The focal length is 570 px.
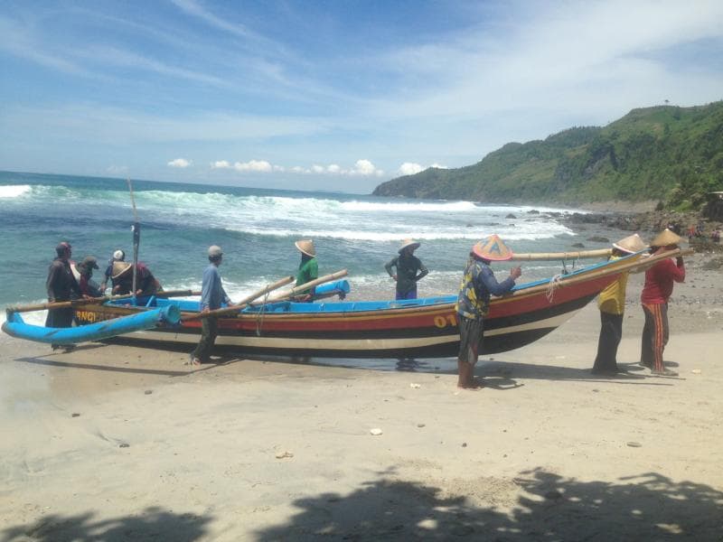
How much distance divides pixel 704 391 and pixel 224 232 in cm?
2563

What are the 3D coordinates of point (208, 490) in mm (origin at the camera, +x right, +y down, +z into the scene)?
(-1132, 1619, 4176)

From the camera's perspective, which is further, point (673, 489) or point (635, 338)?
point (635, 338)

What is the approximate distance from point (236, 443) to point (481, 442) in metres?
2.18

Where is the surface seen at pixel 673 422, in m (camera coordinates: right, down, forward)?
(2.87, 1.39, 5.20)

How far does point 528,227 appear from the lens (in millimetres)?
47562

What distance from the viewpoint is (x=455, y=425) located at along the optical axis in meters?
5.36

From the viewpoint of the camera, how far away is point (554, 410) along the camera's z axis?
5.71 meters

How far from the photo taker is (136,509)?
394cm

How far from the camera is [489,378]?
7238 millimetres

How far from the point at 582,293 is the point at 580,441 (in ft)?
7.94

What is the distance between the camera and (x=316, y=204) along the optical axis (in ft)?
212

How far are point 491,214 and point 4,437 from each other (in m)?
69.8

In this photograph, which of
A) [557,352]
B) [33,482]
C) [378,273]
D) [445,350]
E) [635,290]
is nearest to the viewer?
[33,482]

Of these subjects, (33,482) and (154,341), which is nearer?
(33,482)

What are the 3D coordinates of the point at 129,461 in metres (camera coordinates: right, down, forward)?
(-1.98, 1.63, 4.84)

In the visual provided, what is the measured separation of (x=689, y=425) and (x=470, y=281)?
257 centimetres

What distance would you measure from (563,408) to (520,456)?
1436 mm

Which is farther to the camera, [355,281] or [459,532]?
[355,281]

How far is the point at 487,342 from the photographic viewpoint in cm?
728

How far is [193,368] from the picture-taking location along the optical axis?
8.46 m

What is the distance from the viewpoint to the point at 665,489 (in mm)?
3826

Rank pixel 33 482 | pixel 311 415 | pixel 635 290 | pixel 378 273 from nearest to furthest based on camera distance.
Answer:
pixel 33 482, pixel 311 415, pixel 635 290, pixel 378 273
